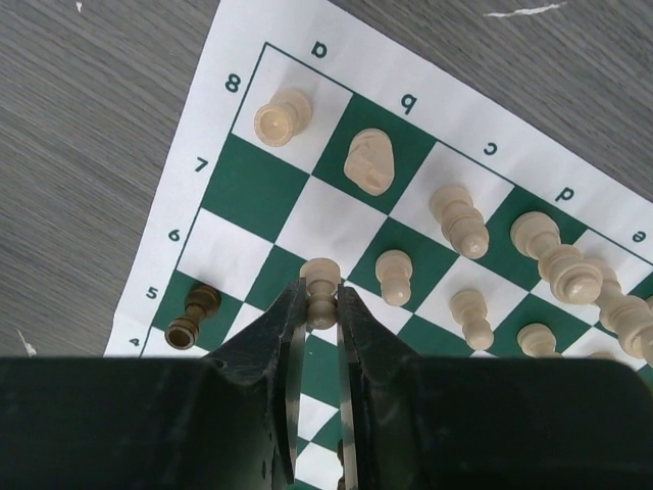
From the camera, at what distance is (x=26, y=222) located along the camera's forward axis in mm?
190

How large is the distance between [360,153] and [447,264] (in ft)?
0.250

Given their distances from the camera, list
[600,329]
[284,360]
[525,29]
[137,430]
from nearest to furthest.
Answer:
1. [137,430]
2. [284,360]
3. [525,29]
4. [600,329]

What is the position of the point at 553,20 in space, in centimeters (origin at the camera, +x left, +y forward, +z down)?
(-7.6, 13.4, -7.6)

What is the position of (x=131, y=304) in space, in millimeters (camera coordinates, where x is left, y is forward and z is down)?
(100, 203, 31)

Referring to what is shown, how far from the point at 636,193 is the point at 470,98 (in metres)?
0.078

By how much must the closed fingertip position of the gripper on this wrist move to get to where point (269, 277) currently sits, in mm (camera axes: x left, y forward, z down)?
(25, 40, -3)

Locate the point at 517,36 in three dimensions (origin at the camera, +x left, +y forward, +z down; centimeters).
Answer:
(-6.6, 13.7, -7.2)

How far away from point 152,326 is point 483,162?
0.582 ft

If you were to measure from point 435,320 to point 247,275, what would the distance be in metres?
0.092

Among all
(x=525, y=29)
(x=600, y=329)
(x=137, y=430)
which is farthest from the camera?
(x=600, y=329)

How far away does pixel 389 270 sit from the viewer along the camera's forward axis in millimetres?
169

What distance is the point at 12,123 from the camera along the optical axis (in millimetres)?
168

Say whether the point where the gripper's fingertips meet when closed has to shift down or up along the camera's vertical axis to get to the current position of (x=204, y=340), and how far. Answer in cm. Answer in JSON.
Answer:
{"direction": "down", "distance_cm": 3.2}

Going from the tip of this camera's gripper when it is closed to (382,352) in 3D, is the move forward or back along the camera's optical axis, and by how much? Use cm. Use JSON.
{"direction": "back", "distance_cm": 6.7}

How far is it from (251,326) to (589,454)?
0.080 meters

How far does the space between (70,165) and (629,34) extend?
0.727 feet

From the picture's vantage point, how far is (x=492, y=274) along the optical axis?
177 millimetres

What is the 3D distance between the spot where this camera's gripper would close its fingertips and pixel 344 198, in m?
0.043

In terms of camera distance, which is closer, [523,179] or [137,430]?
[137,430]

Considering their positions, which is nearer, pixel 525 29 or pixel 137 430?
pixel 137 430

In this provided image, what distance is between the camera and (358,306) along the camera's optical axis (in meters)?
0.116

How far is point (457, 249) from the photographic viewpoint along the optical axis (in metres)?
0.132

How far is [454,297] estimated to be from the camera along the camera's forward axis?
0.598 feet

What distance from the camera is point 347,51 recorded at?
0.143 m

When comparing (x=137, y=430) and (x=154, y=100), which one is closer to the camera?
(x=137, y=430)

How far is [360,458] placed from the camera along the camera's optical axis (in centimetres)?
6.9
